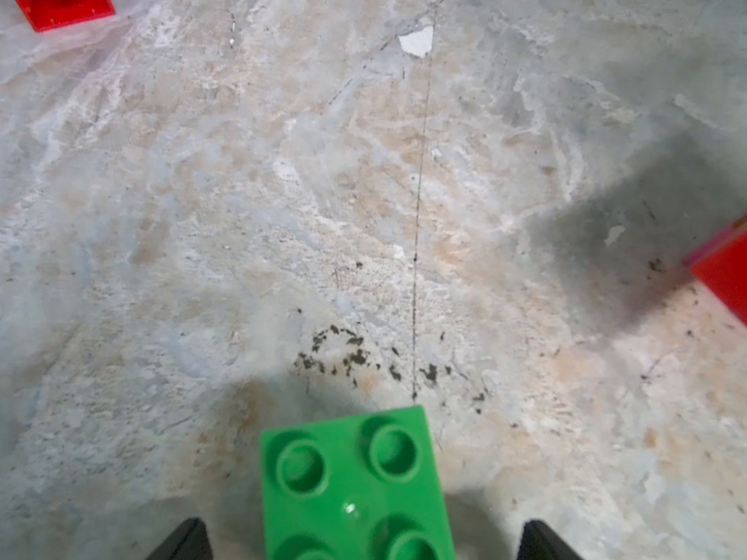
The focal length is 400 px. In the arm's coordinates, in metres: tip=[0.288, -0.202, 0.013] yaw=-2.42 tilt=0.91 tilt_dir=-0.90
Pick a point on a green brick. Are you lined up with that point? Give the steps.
Green brick: at (360, 528)
Where the gripper would land, going straight down: (364, 531)
Gap right in the image ≈ -0.002 m
Gap up in the image ≈ 0.002 m
Image right, in the arm's axes = (cos(yaw), sin(yaw)) = (cos(-2.42), sin(-2.42)) = (-0.751, -0.661)
Image up, in the arm's axes = (-sin(yaw), cos(yaw)) = (0.661, -0.751)
Move = gap right · image right + gap up · image up = -0.002 · (-0.751, -0.661) + 0.002 · (0.661, -0.751) = (0.003, 0.000) m
New position = tip + move = (0.288, -0.202) + (0.003, 0.000) = (0.291, -0.202) m
Distance to move = √(0.003² + 0.000²) = 0.003 m
Lined up (within 0.02 m)? 0.003 < 0.02, so yes
